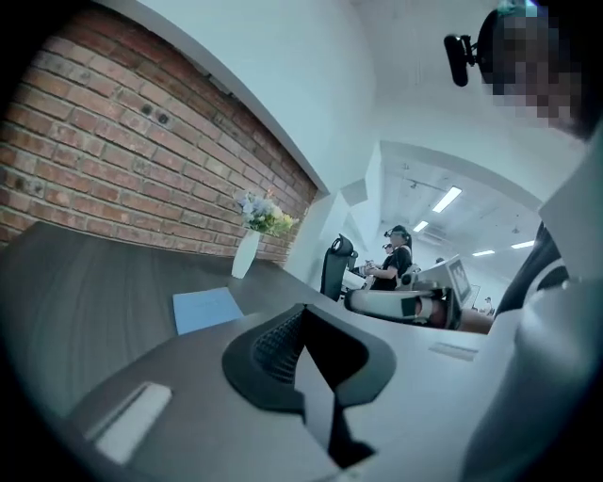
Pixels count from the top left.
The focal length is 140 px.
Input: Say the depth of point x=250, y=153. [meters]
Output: 0.598 m
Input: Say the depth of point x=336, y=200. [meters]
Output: 1.123 m
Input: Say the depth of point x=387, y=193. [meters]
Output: 3.593 m
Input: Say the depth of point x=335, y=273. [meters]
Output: 1.153 m
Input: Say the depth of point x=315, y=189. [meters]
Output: 1.152 m
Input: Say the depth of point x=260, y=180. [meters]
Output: 0.707 m
